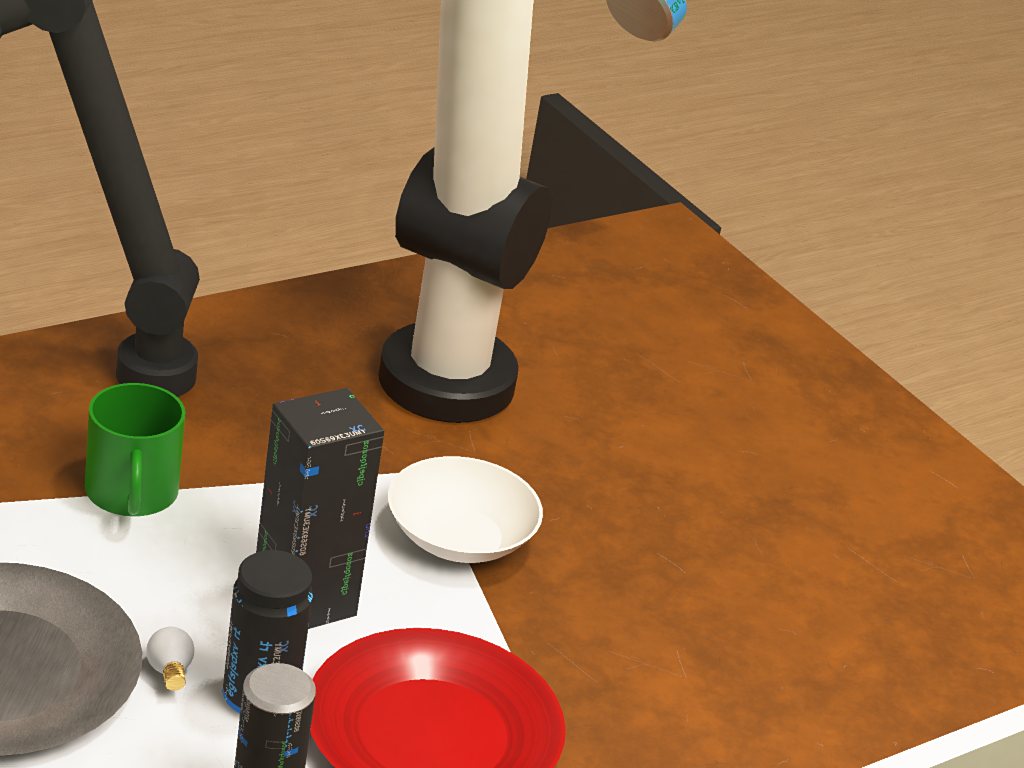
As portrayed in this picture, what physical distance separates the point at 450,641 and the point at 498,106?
0.478 metres

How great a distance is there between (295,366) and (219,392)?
0.093m

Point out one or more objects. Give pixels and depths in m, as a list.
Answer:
- bowl [464, 508]: 2.004 m
- box [322, 494]: 1.755 m

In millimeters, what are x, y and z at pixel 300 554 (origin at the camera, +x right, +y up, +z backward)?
(-174, -140, -1781)

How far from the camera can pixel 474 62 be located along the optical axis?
1893 millimetres

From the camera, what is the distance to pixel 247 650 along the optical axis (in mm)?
1696

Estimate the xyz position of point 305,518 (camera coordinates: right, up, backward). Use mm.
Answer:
(-168, -110, -1760)

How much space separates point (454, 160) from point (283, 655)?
517 mm

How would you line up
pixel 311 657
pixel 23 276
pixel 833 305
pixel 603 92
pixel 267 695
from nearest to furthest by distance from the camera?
pixel 267 695 → pixel 311 657 → pixel 23 276 → pixel 833 305 → pixel 603 92

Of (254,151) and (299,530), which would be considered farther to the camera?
(254,151)

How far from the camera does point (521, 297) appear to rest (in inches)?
91.96

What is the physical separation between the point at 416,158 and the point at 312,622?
7.147ft

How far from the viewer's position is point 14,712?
5.573ft

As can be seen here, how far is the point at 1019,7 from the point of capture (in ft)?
16.294

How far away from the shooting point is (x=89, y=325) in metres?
2.165

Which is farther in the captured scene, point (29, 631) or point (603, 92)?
point (603, 92)

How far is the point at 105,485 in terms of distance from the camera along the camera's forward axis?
1.913m

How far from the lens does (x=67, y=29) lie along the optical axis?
6.136ft
